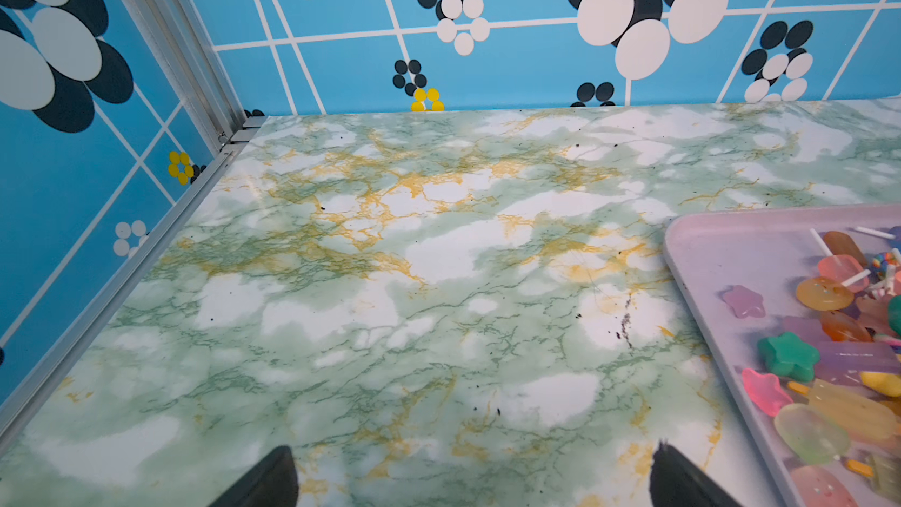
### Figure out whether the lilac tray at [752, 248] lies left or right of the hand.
right

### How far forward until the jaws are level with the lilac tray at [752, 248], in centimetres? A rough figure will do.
about 16 centimetres

